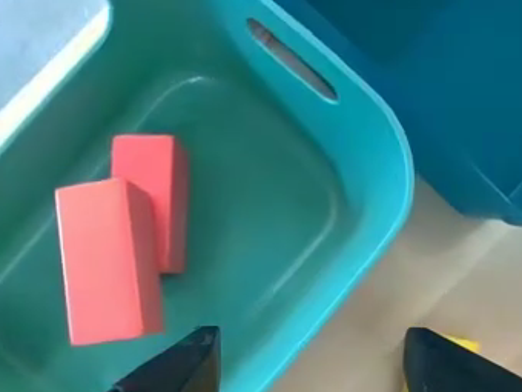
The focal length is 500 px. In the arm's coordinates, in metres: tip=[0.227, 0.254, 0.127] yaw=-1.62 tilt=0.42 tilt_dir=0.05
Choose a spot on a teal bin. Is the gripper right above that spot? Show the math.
Teal bin: at (373, 139)
Spot straight below the gripper: (314, 333)
Offset right in the image ≈ 0.024 m
Offset up in the image ≈ 0.071 m
Image right, in the arm's axes = (cos(yaw), sin(yaw)) = (cos(-1.62), sin(-1.62)) = (-0.049, -0.999)
Image up, in the arm's axes = (-sin(yaw), cos(yaw)) = (0.999, -0.049)
Move = offset right × image right + offset up × image up = 0.024 × (-0.049, -0.999) + 0.071 × (0.999, -0.049) = (0.070, -0.027) m
New position = tip + move = (0.227, 0.254) + (0.070, -0.027) = (0.297, 0.227) m
Distance to move = √(0.070² + (-0.027)²) = 0.075 m
Lined up (within 0.02 m)? 0.075 ≥ 0.02, so no
